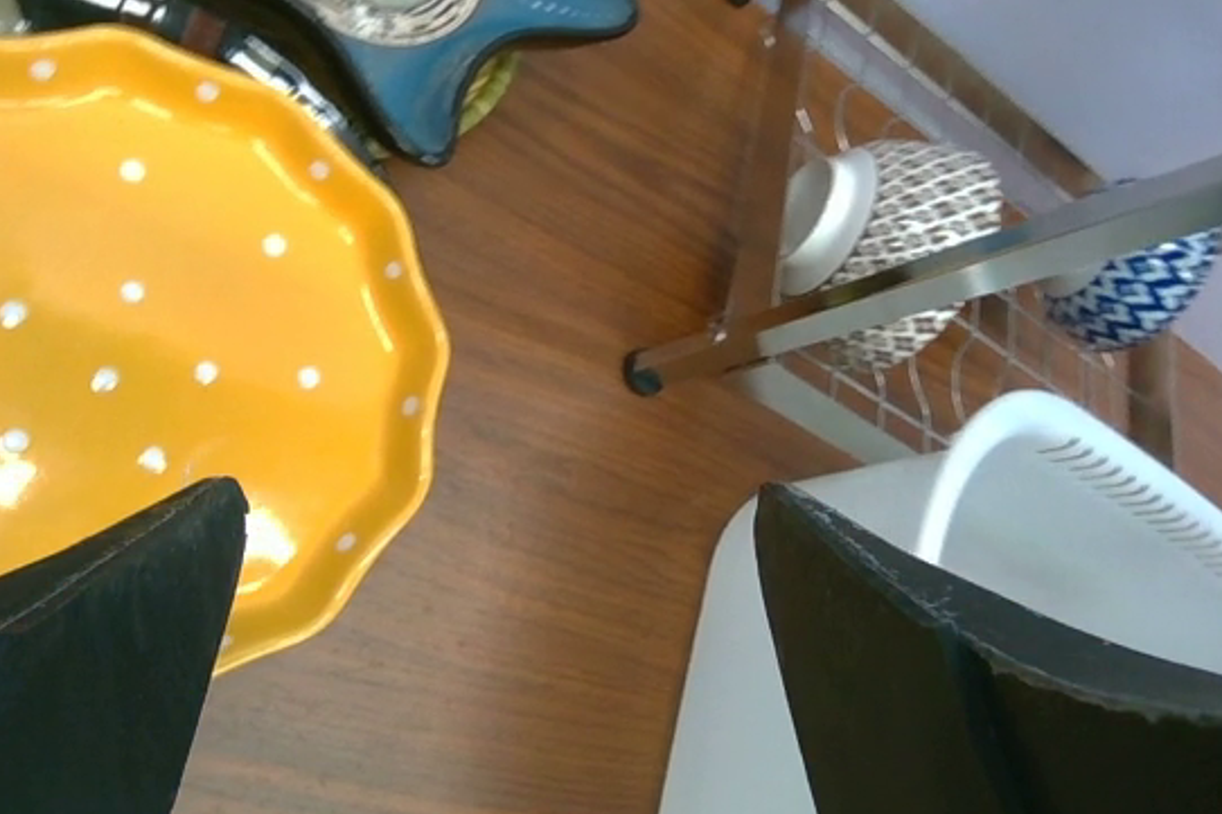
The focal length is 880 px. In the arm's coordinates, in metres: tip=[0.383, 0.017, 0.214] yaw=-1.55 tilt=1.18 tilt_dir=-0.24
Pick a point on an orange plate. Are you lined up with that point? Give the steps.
Orange plate: pixel (62, 325)
Spot straight below the gripper: (268, 539)
Error right in the image ≈ -0.063 m
Error up in the image ≈ 0.058 m
Image right, in the arm's axes = (cos(yaw), sin(yaw)) = (cos(-1.55), sin(-1.55)) = (0.021, -1.000)
Image up, in the arm's axes = (-sin(yaw), cos(yaw)) = (1.000, 0.021)
Move = error right × image right + error up × image up = -0.063 × (0.021, -1.000) + 0.058 × (1.000, 0.021) = (0.057, 0.064) m
New position = tip + move = (0.383, 0.017) + (0.057, 0.064) = (0.440, 0.081) m
Distance to move = √(0.057² + 0.064²) = 0.086 m
Lined up (within 0.02 m)? 0.086 ≥ 0.02, so no
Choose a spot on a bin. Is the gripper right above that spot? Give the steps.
Bin: pixel (769, 756)
Spot straight below the gripper: (268, 539)
Error right in the image ≈ 0.200 m
Error up in the image ≈ -0.079 m
Image right, in the arm's axes = (cos(yaw), sin(yaw)) = (cos(-1.55), sin(-1.55)) = (0.021, -1.000)
Image up, in the arm's axes = (-sin(yaw), cos(yaw)) = (1.000, 0.021)
Move = error right × image right + error up × image up = 0.200 × (0.021, -1.000) + (-0.079) × (1.000, 0.021) = (-0.075, -0.202) m
New position = tip + move = (0.383, 0.017) + (-0.075, -0.202) = (0.308, -0.185) m
Distance to move = √((-0.075)² + (-0.202)²) = 0.215 m
Lined up (within 0.02 m)? 0.215 ≥ 0.02, so no
